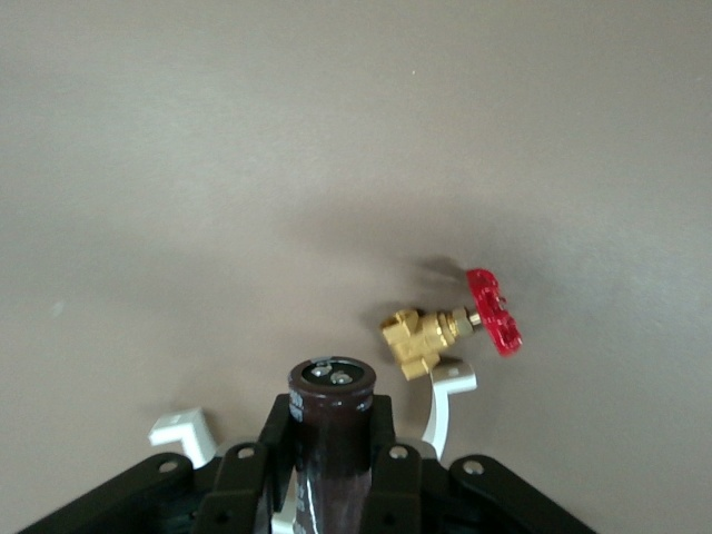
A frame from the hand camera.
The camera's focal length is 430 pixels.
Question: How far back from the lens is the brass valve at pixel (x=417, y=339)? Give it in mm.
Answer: 246

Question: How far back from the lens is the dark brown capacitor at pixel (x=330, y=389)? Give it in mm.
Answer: 138

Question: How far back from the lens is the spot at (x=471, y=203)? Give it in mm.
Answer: 257

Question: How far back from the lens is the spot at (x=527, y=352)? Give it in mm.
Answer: 271

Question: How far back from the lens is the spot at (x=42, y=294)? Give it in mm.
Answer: 267

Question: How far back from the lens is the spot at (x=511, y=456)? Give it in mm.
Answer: 283

